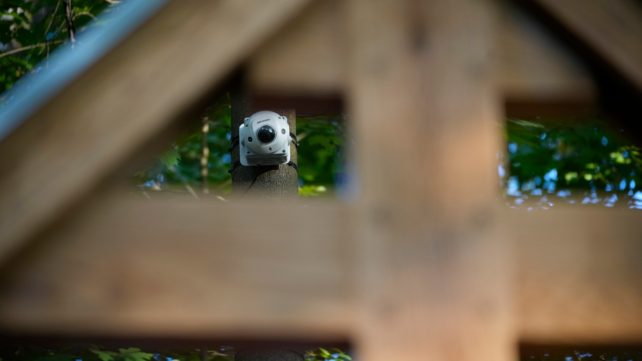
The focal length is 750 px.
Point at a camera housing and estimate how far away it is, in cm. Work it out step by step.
Location: (264, 139)
Edge pixels: (255, 165), (273, 112)
Size in the image = √((273 − 255)² + (165 − 112)²) = 56 px
Real size ≈ 13.5 cm
Depth = focal length × real size / size in the image = 750 × 13.5 / 56 = 180.8 cm
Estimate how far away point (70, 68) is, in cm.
98.2
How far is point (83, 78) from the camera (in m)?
0.984
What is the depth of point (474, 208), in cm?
100.9
